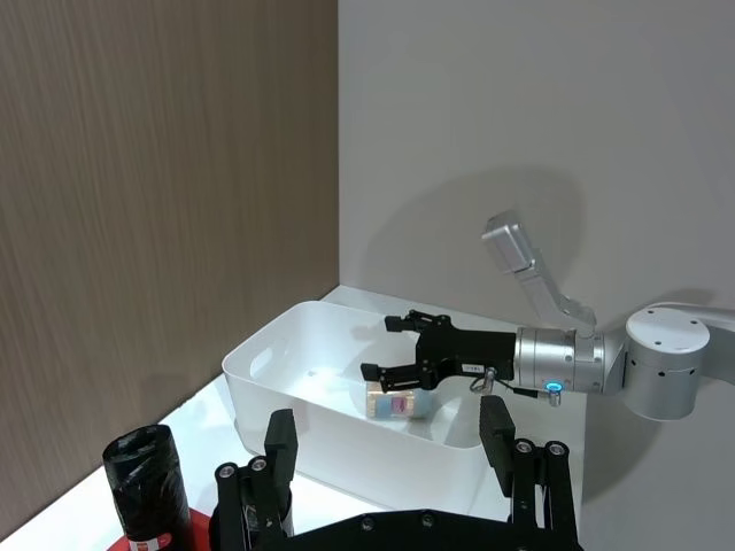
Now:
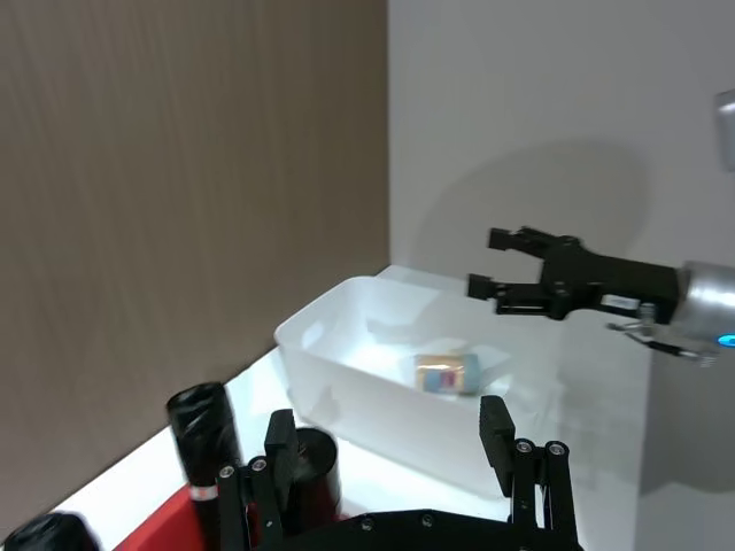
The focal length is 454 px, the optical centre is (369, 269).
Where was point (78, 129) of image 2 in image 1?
[4, 153]
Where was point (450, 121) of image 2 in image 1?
[399, 145]
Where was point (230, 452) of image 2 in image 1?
[175, 499]
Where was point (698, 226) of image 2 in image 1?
[627, 252]
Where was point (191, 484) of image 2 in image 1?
[128, 538]
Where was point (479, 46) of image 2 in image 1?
[426, 75]
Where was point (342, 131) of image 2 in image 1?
[291, 153]
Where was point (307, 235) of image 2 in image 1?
[255, 259]
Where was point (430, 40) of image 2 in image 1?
[378, 66]
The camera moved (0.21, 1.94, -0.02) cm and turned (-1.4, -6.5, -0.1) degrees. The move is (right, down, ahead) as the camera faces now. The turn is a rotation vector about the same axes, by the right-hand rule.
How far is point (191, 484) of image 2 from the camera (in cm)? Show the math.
In image 1: (128, 538)
Lens distortion: small
With the camera's turn undone = (128, 538) rotated by (1.4, 6.5, 0.1) degrees = (193, 510)
Shift in y = 510 - 484 = 26 px
Pixels from centre = 510 - 269 = 241 px
Depth = (focal length * move down - pixels from centre * move ahead) / shift = (454 * 1.94 - 241 * (-0.02)) / 26 = (880.76 - (-4.82)) / 26 = 885.58 / 26 = 34.1 cm
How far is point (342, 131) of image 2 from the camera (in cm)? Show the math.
In image 1: (291, 153)
Lens distortion: small
With the camera's turn undone = (291, 153) rotated by (1.4, 6.5, 0.1) degrees = (343, 143)
Shift in y = 143 - 131 = 12 px
Pixels from centre = 143 - 269 = -126 px
Depth = (focal length * move down - pixels from centre * move ahead) / shift = (454 * 1.94 - (-126) * (-0.02)) / 12 = (880.76 - 2.52) / 12 = 878.24 / 12 = 73.2 cm
